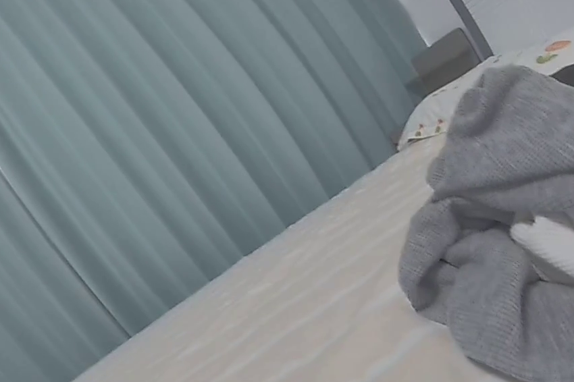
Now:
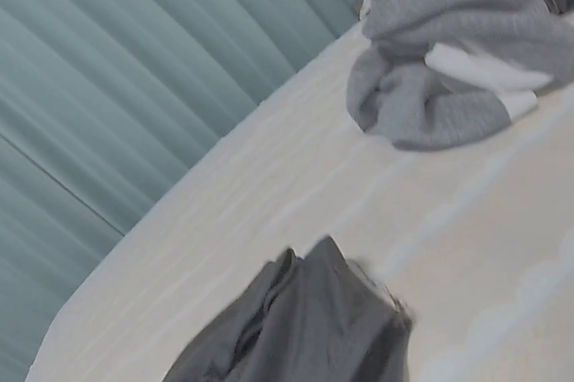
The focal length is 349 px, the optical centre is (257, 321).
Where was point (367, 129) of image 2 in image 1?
[421, 309]
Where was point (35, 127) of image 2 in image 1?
[61, 208]
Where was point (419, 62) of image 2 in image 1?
[501, 231]
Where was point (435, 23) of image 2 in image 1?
[542, 188]
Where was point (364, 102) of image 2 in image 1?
[425, 276]
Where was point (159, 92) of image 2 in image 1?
[189, 198]
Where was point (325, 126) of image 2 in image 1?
[363, 284]
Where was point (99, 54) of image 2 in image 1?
[136, 149]
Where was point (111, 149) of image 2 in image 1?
[131, 246]
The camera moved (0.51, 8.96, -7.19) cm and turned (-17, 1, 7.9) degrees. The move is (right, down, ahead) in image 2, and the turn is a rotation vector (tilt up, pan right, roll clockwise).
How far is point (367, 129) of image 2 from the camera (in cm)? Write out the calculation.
Match in image 1: (421, 309)
Lens distortion: too large to triangulate
Estimated depth ≈ 30.6 cm
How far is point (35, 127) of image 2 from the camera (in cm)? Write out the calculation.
Match in image 1: (61, 208)
Lens distortion: too large to triangulate
Estimated depth ≈ 112.9 cm
